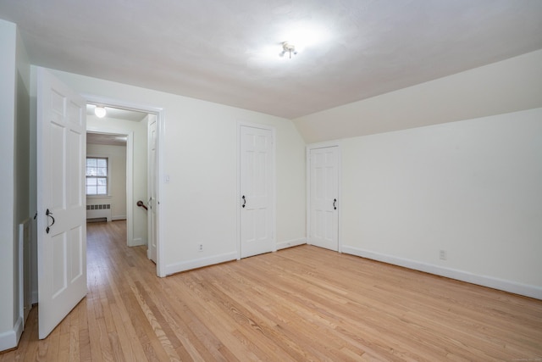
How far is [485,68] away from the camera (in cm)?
261

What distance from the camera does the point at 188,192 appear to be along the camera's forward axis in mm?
3664

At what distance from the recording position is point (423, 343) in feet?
6.61

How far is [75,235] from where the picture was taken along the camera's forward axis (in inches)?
103

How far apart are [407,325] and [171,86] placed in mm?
3753

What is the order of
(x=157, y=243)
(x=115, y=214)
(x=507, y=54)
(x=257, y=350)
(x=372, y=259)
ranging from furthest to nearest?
(x=115, y=214), (x=372, y=259), (x=157, y=243), (x=507, y=54), (x=257, y=350)

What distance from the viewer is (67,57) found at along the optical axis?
8.07 ft

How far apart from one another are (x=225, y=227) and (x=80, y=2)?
3.15 metres

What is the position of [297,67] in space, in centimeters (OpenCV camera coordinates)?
(29, -122, 265)

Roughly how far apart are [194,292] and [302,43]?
9.57ft

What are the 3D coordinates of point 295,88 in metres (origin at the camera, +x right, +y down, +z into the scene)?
(0.33, -1.23, 3.28)

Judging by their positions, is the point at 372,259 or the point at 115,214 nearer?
the point at 372,259

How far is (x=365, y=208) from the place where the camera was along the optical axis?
4348 millimetres

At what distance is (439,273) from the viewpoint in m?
3.47

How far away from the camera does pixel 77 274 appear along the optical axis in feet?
8.69

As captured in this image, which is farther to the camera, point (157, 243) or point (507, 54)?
point (157, 243)

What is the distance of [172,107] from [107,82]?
79 cm

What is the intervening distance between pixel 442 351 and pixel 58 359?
2.91m

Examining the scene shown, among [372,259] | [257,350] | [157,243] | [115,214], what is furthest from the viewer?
[115,214]

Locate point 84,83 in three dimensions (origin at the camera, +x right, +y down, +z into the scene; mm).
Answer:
(-2188, -1141, 2893)

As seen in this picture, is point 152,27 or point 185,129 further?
point 185,129

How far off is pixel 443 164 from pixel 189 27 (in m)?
3.57

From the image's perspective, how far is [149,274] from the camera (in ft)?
11.6
